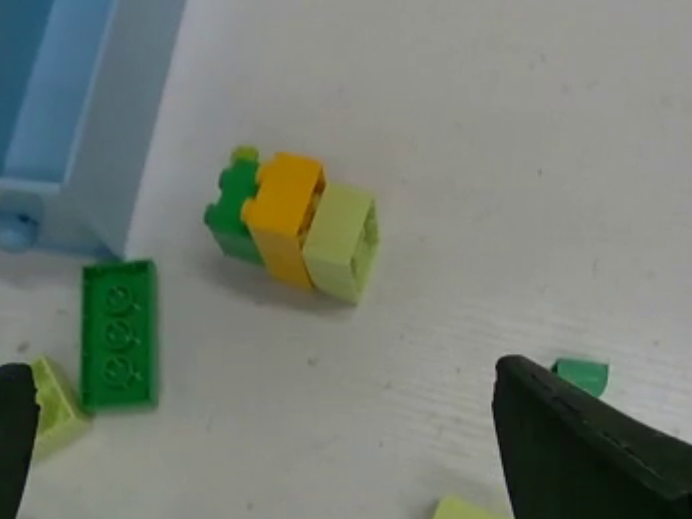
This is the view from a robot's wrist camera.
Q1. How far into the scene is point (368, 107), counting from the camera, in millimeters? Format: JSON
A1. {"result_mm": 374}

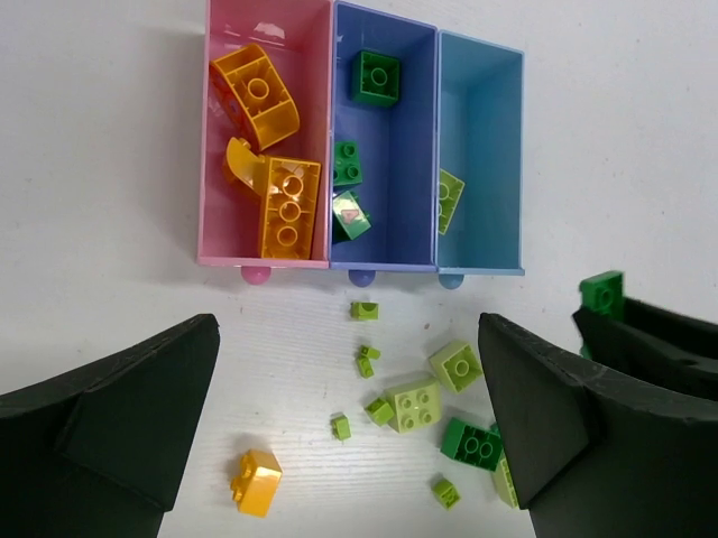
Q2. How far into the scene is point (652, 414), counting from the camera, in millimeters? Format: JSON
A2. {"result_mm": 64}

